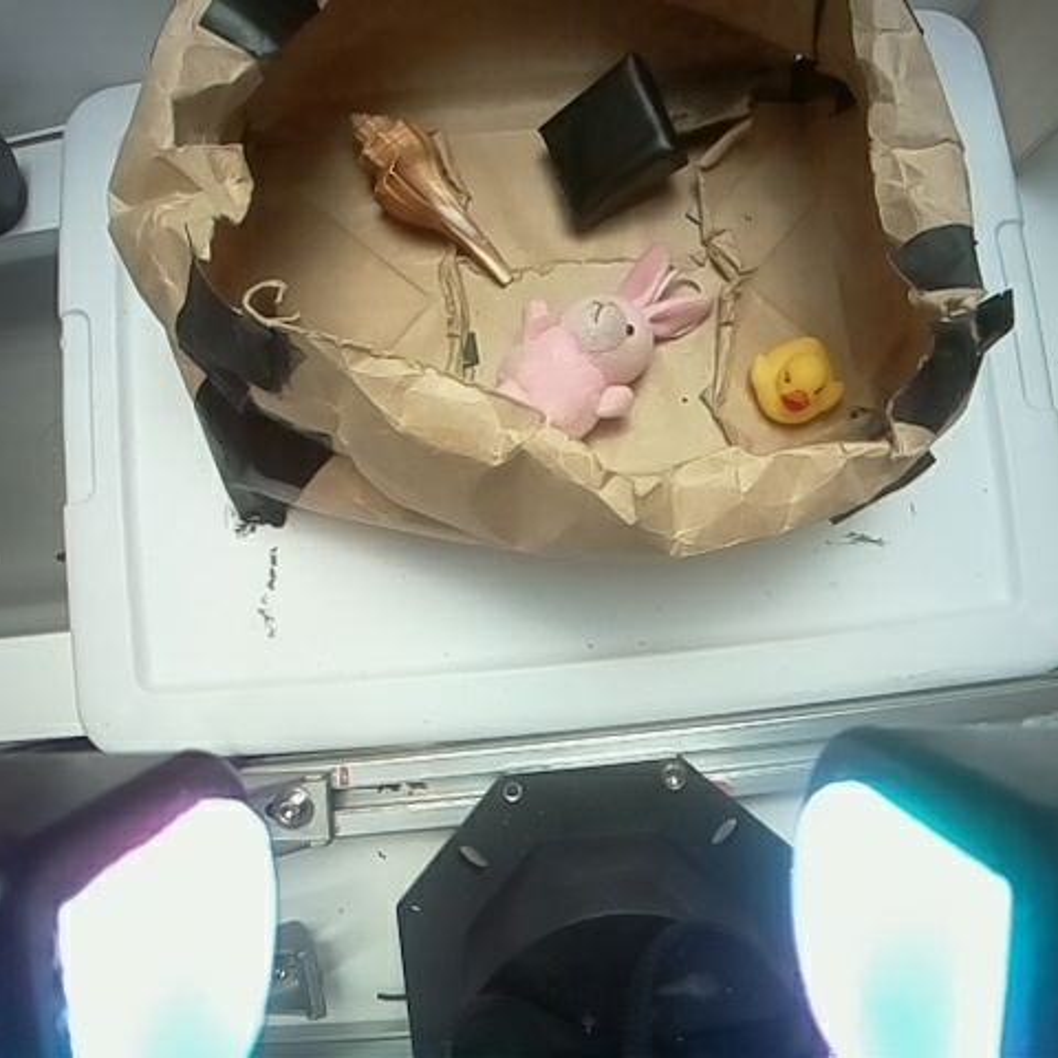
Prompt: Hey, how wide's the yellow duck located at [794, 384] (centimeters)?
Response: 3.0 cm.

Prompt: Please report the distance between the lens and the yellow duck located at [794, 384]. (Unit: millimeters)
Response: 275 mm.

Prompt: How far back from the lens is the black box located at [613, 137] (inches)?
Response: 10.8 in.

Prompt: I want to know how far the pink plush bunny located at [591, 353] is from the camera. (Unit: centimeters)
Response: 27.1 cm.

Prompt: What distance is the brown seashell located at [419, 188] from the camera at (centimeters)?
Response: 28.7 cm.

